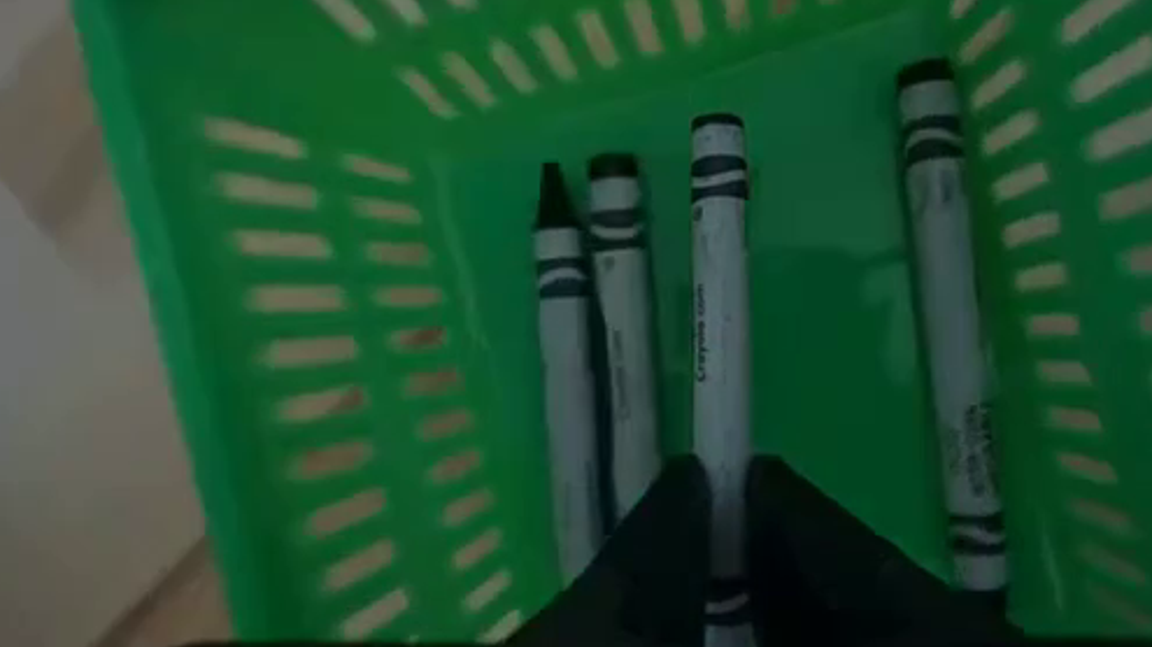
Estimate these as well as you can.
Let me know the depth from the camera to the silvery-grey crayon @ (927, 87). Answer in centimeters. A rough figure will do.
11 cm
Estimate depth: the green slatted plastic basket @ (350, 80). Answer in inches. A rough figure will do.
4 in
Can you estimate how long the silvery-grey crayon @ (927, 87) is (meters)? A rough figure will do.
0.08 m
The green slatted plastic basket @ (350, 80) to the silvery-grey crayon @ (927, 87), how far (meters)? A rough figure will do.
0.08 m
